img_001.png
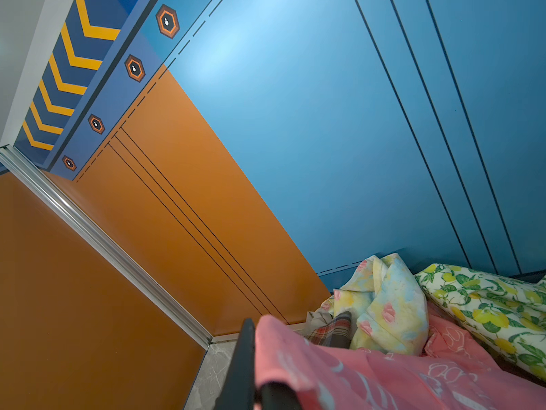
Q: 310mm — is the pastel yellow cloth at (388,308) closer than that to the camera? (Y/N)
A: N.
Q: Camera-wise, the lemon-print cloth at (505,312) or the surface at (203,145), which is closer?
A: The lemon-print cloth at (505,312).
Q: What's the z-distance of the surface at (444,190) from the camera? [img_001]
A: About 471mm.
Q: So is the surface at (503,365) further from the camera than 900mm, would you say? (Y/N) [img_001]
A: N.
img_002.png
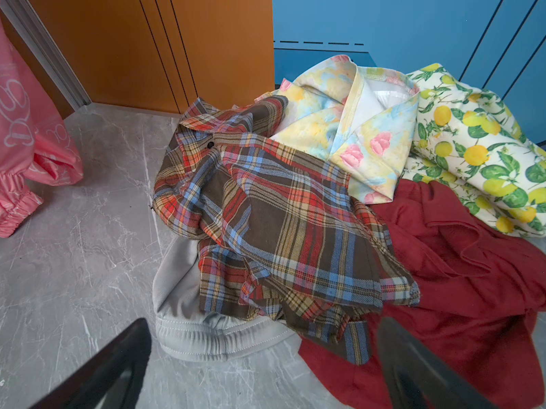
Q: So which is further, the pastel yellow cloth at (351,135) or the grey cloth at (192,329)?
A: The pastel yellow cloth.
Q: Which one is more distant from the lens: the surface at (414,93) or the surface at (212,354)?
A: The surface at (414,93).
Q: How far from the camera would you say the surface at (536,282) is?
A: About 236mm.
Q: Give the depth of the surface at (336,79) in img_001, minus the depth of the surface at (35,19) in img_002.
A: -125mm.
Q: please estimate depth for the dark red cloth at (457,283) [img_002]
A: About 258mm.
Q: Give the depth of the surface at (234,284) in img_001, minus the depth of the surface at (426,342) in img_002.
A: 514mm.
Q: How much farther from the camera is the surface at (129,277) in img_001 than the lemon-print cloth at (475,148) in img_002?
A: 555mm.
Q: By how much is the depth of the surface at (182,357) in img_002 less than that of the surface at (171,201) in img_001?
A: 402mm.
